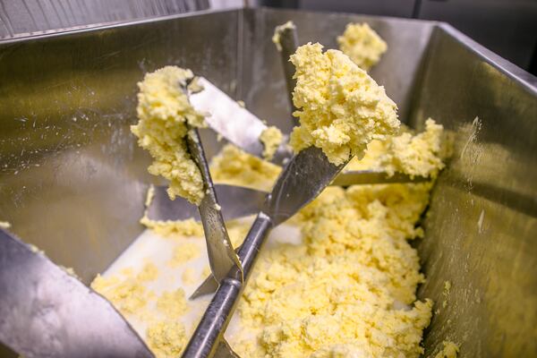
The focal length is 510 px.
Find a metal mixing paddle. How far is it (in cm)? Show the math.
Location: (213, 217)
Endpoints: (191, 128), (225, 275)
Size in the image = √((225 − 191)² + (275 − 128)²) = 151 px
True size ≈ 22.0 cm
Distance = focal length × true size ÷ size in the image = 510 × 22.0 ÷ 151 = 74.3 cm
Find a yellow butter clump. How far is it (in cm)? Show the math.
Location: (168, 131)
Endpoints: (157, 70), (191, 202)
Size in the image = √((191 − 157)² + (202 − 70)²) = 136 px
True size ≈ 17.3 cm
Distance = focal length × true size ÷ size in the image = 510 × 17.3 ÷ 136 = 64.9 cm
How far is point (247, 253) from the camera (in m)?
0.827
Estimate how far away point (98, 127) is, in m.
0.881
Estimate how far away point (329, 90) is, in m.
0.762
